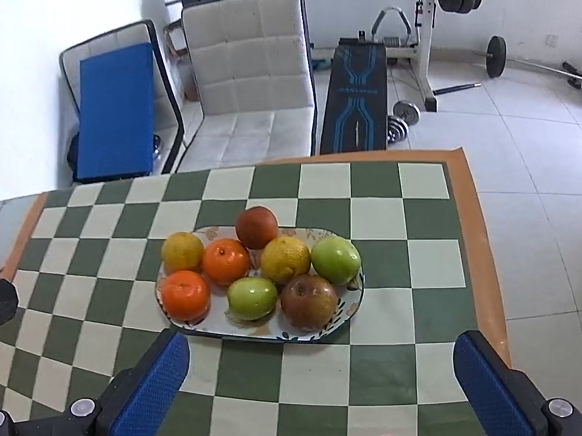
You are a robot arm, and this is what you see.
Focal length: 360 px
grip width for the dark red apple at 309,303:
2.5 inches
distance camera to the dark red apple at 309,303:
14.7 inches
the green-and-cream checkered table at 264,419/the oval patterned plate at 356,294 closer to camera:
the green-and-cream checkered table
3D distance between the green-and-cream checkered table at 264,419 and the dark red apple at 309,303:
5.8 inches
